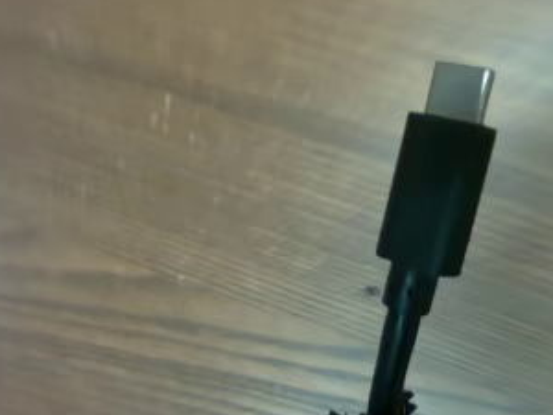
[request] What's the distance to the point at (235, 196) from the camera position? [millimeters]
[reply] Around 281 mm.
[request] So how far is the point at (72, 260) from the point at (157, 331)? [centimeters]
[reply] Around 5.6 cm.
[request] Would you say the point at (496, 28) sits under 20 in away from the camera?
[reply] Yes.
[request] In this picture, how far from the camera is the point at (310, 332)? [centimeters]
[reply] Around 27.2 cm.
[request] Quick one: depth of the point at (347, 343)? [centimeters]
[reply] Around 26.6 cm.
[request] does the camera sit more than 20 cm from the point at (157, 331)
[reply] Yes.
